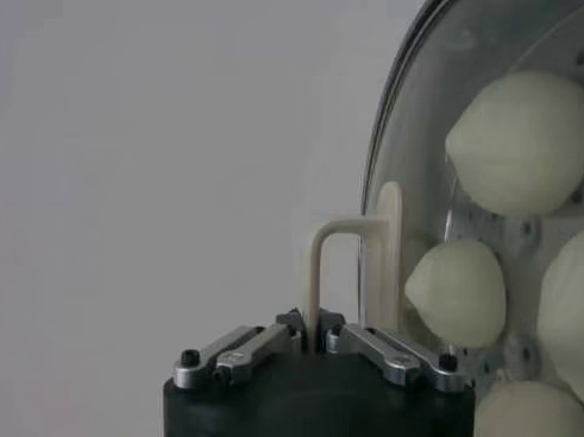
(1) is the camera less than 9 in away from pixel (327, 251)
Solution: No.
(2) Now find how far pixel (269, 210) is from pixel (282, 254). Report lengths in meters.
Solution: Roughly 0.060 m.
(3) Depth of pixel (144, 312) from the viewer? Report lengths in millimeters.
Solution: Roughly 507 mm.
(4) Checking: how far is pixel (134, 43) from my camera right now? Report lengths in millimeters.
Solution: Roughly 495 mm.
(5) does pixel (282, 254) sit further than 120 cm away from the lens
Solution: No.
